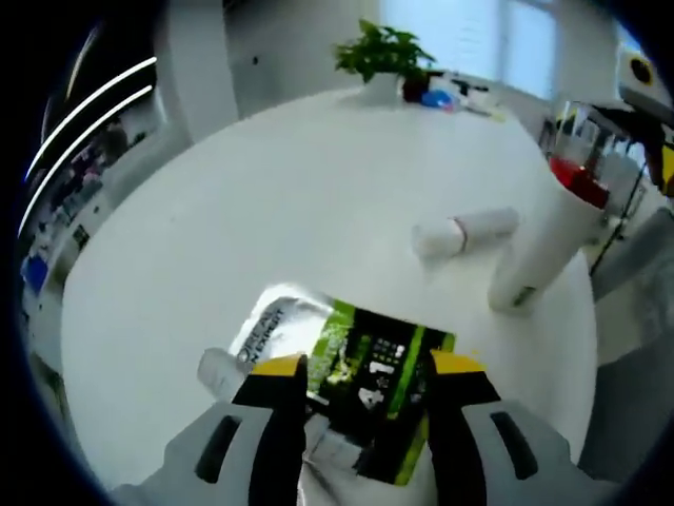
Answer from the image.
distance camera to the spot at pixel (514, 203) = 25.6 cm
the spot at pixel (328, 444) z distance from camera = 9.0 cm
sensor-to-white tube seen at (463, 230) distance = 18.3 cm
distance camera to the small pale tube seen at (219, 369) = 10.9 cm
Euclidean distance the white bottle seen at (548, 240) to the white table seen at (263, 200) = 30.9 cm
